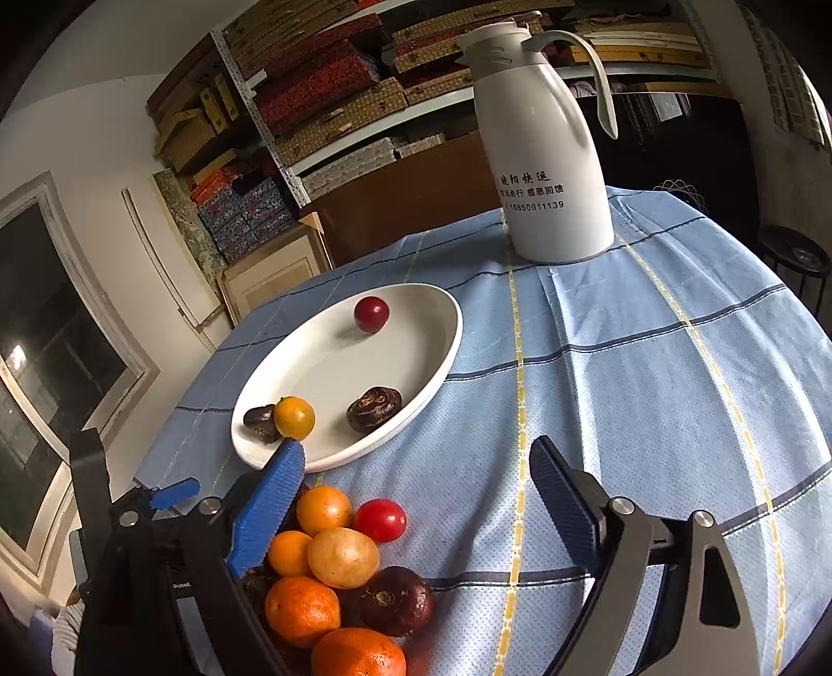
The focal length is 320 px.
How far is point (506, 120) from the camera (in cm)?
26.7
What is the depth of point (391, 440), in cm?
24.0
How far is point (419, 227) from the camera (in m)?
1.132
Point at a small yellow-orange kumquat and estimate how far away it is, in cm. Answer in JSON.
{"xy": [294, 417], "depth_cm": 25.2}
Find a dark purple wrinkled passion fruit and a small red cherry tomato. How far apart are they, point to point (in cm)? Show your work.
Dark purple wrinkled passion fruit: pixel (260, 419), depth ≈ 26.1 cm
Small red cherry tomato: pixel (372, 313), depth ≈ 34.8 cm
Offset in the image plane ≈ 13.8 cm
Depth offset = 34.8 − 26.1 = 8.7 cm
Straight-line distance = √(offset in the image plane² + depth offset²) = √(13.8² + 8.7²) = 16.3 cm
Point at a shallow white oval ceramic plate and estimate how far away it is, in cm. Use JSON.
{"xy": [416, 333], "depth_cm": 33.3}
